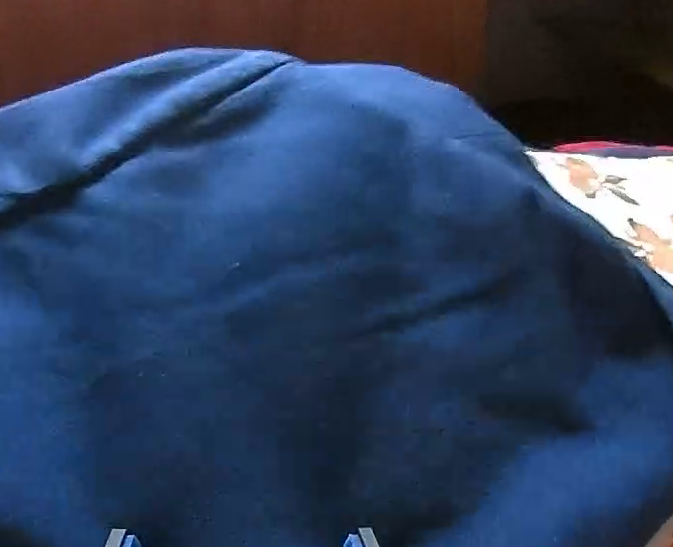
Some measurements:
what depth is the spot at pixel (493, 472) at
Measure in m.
0.132 m from the camera.
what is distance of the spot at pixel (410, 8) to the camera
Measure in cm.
Looks like 80.8 cm.
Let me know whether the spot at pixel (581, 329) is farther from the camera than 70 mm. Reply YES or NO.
YES
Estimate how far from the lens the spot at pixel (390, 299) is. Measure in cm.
Estimated at 15.3 cm.
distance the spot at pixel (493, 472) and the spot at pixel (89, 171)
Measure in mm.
Roughly 139 mm in a straight line.
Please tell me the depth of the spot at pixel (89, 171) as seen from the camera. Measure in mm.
I'd estimate 169 mm.
